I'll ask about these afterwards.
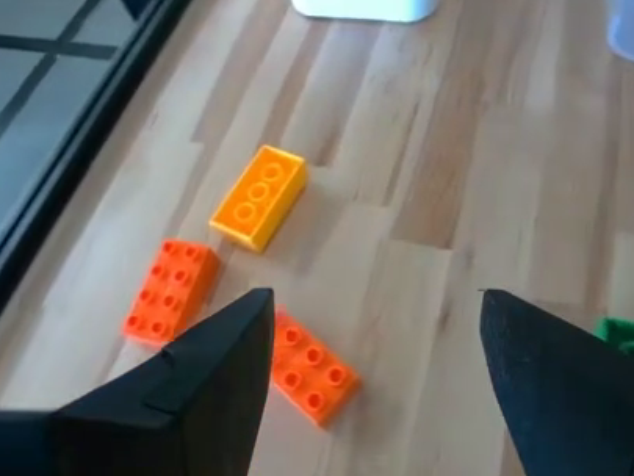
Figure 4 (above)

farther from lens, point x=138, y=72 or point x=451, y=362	Point x=138, y=72
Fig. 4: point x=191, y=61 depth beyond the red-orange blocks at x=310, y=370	0.163 m
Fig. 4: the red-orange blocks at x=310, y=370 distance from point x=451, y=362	0.075 m
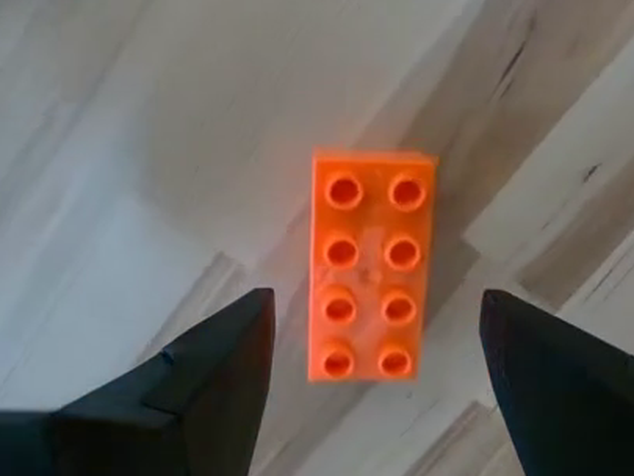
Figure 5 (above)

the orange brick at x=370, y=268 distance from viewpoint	0.135 m
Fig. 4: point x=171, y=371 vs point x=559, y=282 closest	Point x=171, y=371
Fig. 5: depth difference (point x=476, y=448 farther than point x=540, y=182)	0.030 m
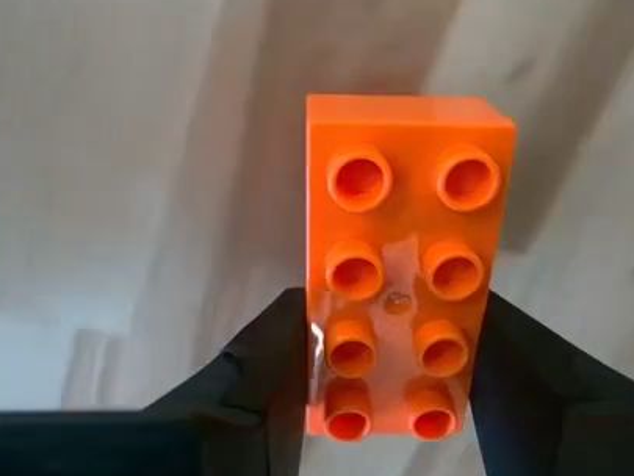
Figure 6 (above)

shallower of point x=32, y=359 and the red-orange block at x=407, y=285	The red-orange block at x=407, y=285
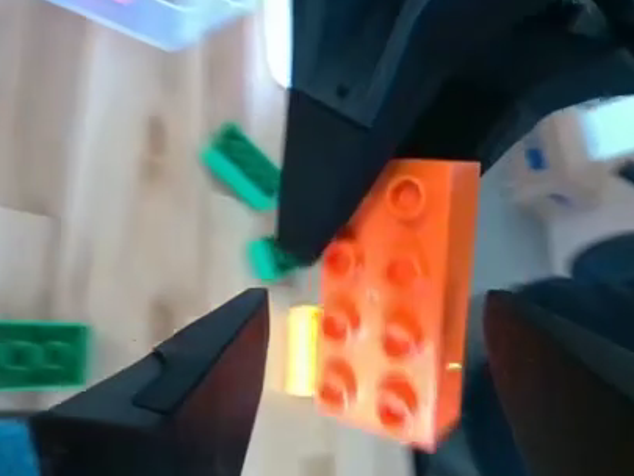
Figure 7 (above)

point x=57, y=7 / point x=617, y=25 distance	0.324 m
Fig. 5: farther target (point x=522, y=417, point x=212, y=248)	Point x=212, y=248
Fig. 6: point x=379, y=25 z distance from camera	0.103 m
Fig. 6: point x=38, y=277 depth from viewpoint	0.116 m
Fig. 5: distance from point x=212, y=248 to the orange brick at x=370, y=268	0.050 m
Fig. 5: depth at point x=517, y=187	0.151 m
